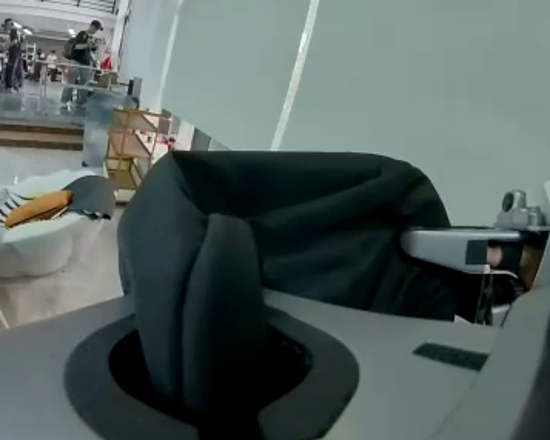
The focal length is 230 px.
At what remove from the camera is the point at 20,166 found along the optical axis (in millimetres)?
1269

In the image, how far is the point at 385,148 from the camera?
2.221 ft

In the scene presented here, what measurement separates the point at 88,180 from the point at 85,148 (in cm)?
106.9

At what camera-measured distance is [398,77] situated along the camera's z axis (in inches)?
23.93

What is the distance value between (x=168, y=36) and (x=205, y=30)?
0.762m

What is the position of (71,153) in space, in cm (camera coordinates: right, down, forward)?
(-221.4, -67.5, 184.2)

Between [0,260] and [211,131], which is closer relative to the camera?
[0,260]

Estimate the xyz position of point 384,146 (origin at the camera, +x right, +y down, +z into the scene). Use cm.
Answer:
(33.2, -20.1, 68.0)

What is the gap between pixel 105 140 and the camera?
1.691m

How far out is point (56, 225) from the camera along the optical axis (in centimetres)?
66.9

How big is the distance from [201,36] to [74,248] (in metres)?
1.642

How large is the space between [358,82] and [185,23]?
1.755 metres

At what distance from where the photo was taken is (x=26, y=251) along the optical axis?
59.0 centimetres

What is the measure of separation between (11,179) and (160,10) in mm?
2151

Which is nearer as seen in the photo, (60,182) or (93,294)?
(93,294)

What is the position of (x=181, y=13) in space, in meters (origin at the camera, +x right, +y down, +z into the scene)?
(-0.741, -1.910, 1.494)

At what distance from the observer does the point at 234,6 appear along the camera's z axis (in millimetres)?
1009

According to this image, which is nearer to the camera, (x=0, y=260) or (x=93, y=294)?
(x=0, y=260)

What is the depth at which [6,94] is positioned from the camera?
6.175 feet

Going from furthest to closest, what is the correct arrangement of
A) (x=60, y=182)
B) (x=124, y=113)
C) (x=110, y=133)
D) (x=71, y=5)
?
1. (x=71, y=5)
2. (x=110, y=133)
3. (x=124, y=113)
4. (x=60, y=182)

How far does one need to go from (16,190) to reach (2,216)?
0.244 meters

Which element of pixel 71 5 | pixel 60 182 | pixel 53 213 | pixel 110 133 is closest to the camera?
pixel 53 213

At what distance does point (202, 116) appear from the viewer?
1.337 meters
